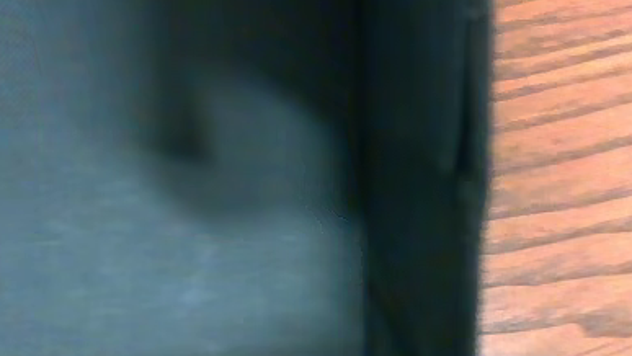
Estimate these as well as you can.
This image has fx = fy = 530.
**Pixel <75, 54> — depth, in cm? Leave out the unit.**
13.3

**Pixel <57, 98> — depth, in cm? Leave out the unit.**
13.5

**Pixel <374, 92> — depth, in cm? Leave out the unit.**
13.5

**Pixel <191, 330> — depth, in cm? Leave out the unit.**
14.7

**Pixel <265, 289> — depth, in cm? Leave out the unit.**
14.6

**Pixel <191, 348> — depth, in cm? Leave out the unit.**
14.7

